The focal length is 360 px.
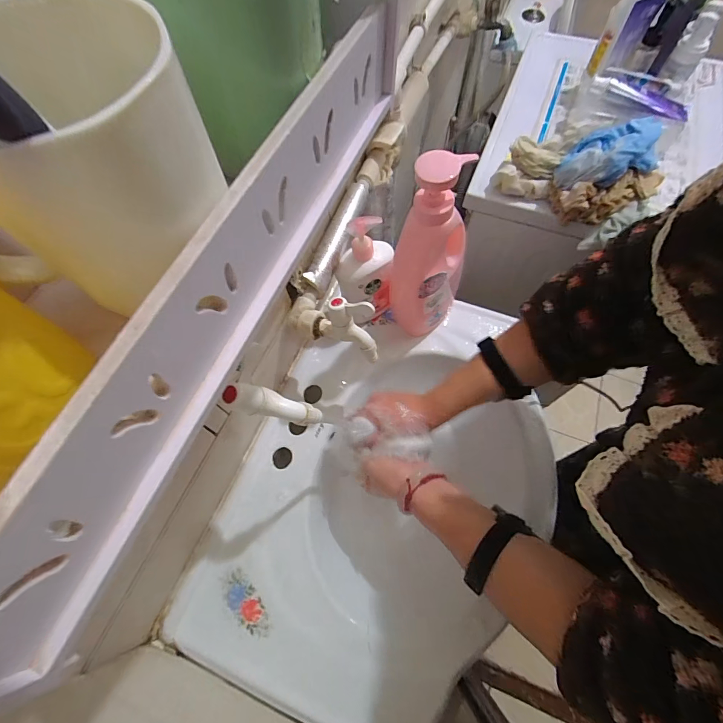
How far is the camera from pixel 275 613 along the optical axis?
0.462m

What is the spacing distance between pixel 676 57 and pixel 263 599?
1.088 meters

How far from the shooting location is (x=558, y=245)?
2.133ft

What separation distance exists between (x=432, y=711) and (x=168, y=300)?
529 mm

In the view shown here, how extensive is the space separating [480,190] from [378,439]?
0.487 meters

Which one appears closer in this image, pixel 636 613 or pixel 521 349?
pixel 636 613

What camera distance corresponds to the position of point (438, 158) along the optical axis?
0.385m

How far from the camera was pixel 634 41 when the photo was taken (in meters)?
0.656

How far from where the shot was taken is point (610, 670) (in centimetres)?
24.4

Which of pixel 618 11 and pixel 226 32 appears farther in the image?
pixel 618 11

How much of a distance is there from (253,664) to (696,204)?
614 millimetres

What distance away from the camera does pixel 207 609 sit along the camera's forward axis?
467mm

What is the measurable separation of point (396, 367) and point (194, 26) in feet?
1.625

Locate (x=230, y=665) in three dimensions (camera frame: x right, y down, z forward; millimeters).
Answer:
(-160, 371, 445)

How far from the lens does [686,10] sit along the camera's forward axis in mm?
654

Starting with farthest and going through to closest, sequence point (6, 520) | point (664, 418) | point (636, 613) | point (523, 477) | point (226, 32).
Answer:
1. point (523, 477)
2. point (636, 613)
3. point (664, 418)
4. point (226, 32)
5. point (6, 520)

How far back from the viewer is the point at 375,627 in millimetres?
462

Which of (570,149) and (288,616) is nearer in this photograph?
(288,616)

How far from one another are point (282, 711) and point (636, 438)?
1.599 feet

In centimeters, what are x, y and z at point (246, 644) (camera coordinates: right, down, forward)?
(-14.1, 34.8, 44.7)

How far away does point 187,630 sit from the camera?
457mm

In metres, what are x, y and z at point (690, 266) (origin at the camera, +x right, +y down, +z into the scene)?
(0.210, -0.061, 0.233)

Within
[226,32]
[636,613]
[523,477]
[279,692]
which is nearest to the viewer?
[226,32]
